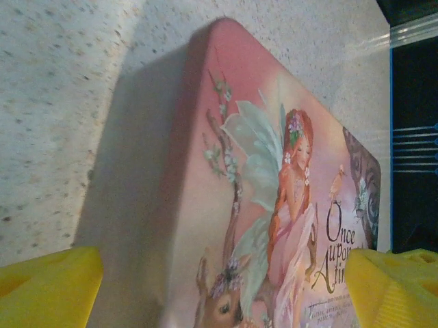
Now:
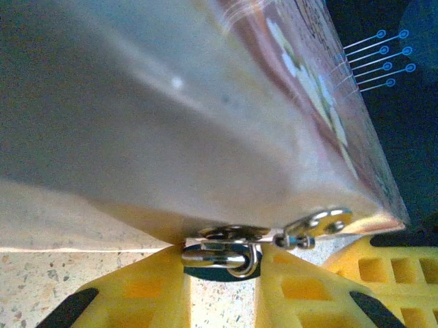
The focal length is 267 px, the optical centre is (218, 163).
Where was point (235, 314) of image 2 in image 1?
out of view
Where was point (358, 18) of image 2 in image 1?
[420, 106]
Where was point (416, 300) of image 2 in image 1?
out of view
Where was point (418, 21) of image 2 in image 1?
out of view
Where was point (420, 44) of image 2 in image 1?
out of view
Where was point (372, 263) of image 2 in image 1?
out of view
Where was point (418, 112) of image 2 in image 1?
out of view
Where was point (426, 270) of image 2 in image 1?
out of view
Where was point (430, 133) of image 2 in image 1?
out of view
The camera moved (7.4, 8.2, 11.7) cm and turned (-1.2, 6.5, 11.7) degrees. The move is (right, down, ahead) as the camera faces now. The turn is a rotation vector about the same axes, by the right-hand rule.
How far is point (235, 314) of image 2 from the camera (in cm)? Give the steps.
Match in image 1: out of view, so can't triangulate
Estimated depth: about 19.4 cm
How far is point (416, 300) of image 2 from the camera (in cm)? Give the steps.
Match in image 1: out of view, so can't triangulate
Estimated depth: about 10.4 cm
